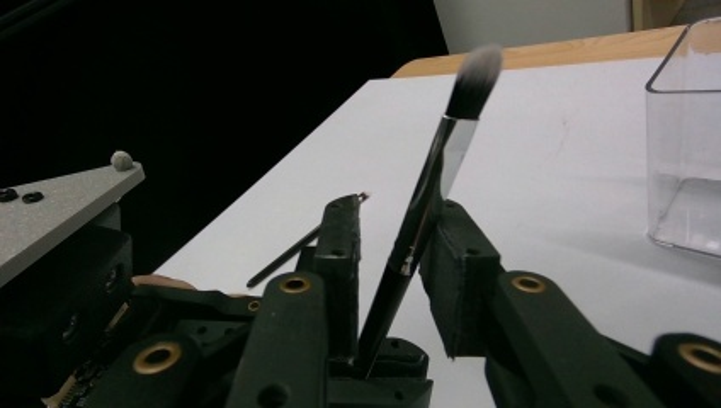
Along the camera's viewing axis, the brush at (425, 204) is 2.8 inches out.
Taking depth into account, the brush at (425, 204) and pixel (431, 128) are 14.4 inches apart.
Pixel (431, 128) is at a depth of 16.6 inches.
